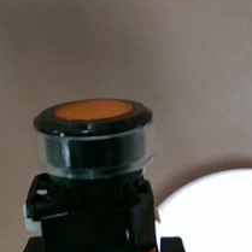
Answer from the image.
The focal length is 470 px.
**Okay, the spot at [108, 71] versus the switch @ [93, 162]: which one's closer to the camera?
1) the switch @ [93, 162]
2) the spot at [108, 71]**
1) the switch @ [93, 162]

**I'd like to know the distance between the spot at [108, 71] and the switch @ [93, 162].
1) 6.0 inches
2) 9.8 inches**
2) 9.8 inches

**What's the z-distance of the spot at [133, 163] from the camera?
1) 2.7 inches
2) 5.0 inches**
2) 5.0 inches

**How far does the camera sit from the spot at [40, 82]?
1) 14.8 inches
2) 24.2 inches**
1) 14.8 inches

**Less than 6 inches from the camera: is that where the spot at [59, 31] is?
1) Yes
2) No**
2) No

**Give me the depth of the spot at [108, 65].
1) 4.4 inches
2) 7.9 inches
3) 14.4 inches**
3) 14.4 inches

